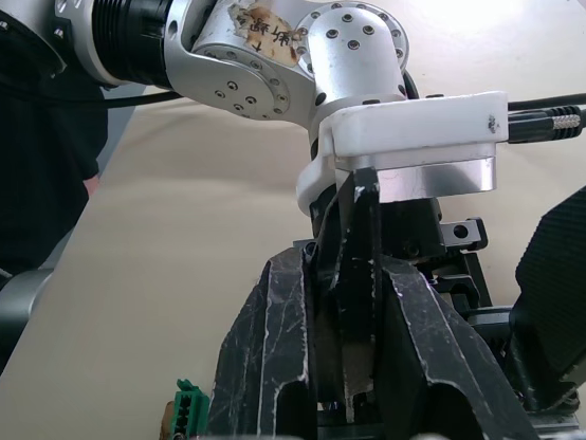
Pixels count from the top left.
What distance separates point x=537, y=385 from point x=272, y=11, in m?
About 0.185 meters
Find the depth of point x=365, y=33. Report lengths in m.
About 0.181 meters
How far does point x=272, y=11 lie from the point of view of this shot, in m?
About 0.196 meters
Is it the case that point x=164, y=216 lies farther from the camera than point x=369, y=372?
Yes
